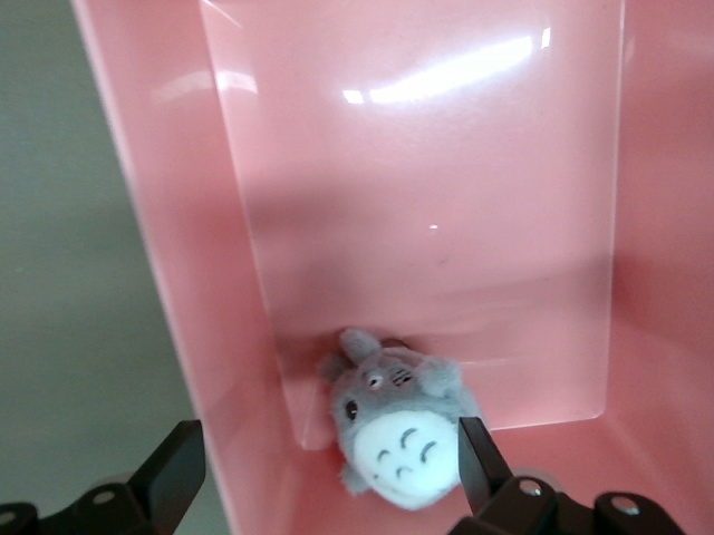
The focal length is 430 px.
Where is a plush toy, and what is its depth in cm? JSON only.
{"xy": [399, 398], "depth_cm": 23.0}
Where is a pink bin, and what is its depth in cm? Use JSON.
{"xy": [474, 178], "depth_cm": 24.9}
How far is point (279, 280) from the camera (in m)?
0.271
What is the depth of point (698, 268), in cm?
19.9
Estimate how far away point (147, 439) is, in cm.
30.7
